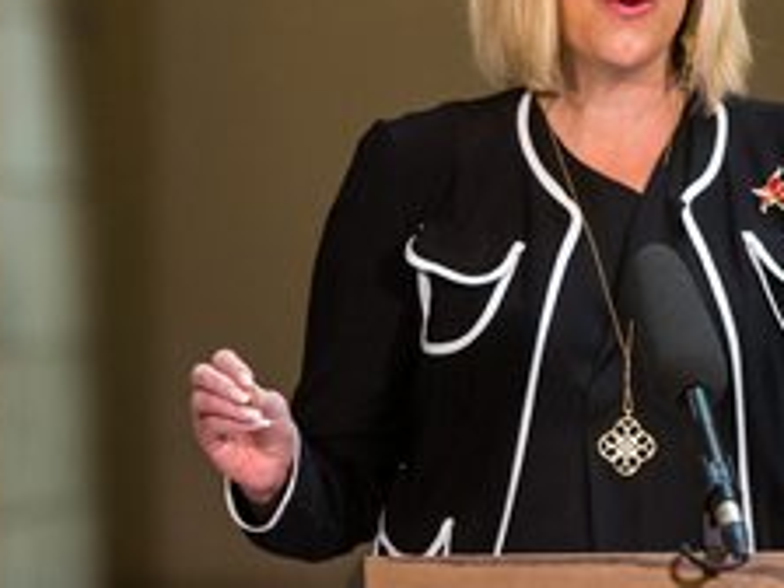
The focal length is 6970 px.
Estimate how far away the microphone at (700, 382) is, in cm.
769.9
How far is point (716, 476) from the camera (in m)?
7.227
